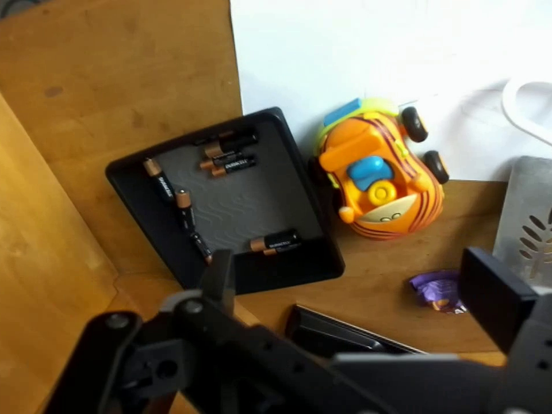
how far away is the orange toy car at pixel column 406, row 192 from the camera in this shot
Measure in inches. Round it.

~13 in.

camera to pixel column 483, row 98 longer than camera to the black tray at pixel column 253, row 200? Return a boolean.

False

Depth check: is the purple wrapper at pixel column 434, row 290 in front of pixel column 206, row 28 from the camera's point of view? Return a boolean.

False

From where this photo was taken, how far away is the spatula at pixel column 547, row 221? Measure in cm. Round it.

~31 cm.

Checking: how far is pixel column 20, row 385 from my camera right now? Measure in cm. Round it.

~38 cm.

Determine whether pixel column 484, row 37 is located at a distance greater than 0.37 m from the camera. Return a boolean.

False

